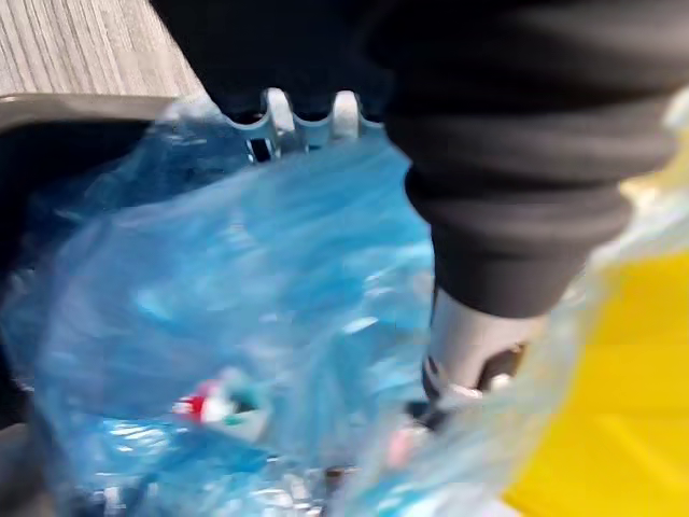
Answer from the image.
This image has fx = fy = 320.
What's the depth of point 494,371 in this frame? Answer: Roughly 7.7 centimetres
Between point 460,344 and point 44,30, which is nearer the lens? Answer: Point 460,344
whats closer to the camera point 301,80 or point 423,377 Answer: Point 301,80
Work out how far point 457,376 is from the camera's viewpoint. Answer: Roughly 8.0 centimetres
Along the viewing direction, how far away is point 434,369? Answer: Roughly 8.6 centimetres
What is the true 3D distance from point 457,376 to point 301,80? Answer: Roughly 7.4 centimetres
